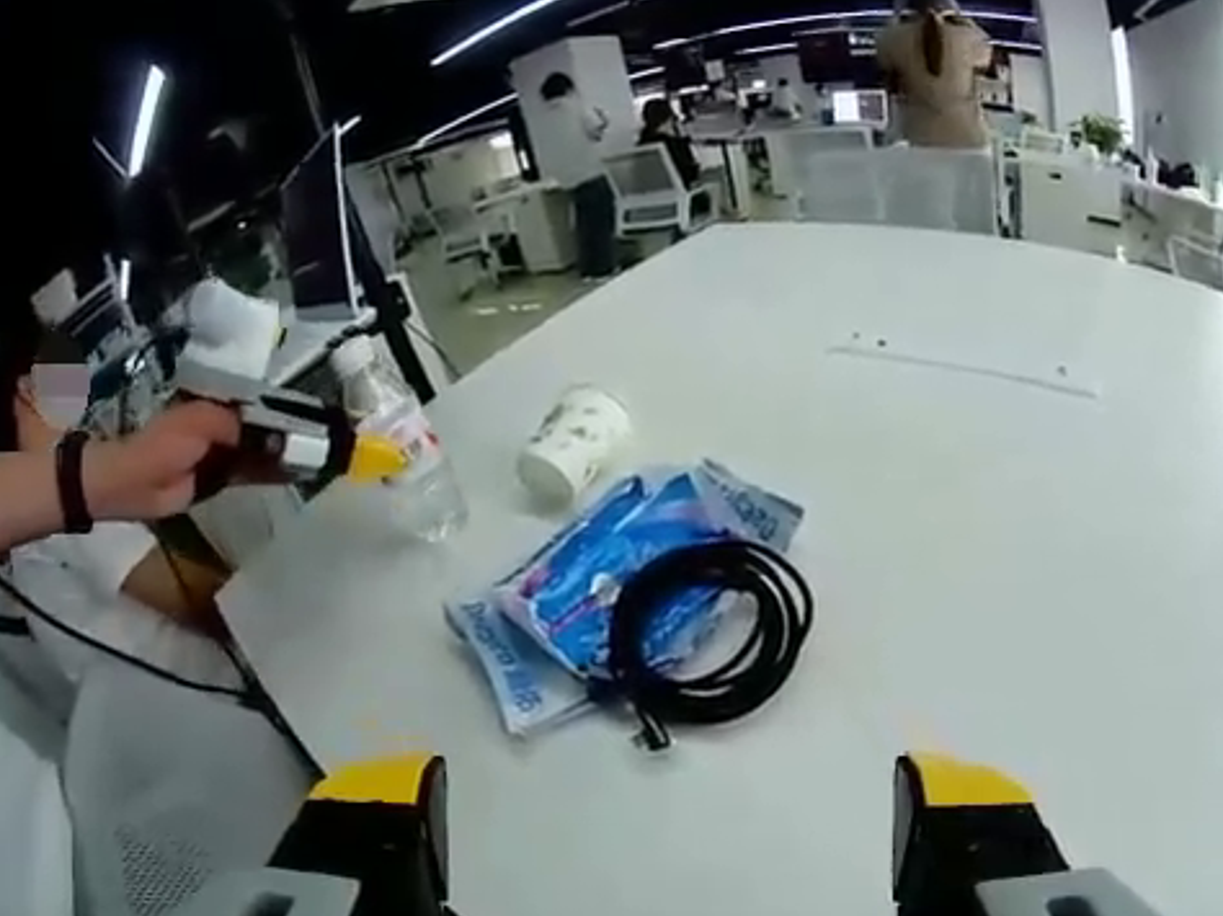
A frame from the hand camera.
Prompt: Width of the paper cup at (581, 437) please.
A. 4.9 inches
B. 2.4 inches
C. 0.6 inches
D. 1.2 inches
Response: B

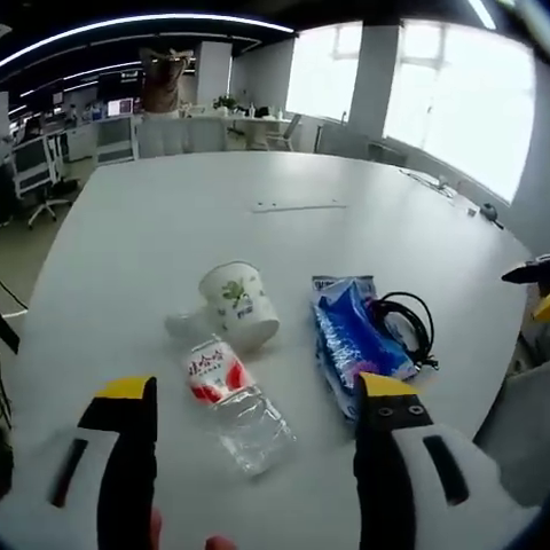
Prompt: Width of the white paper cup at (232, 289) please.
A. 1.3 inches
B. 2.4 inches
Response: B

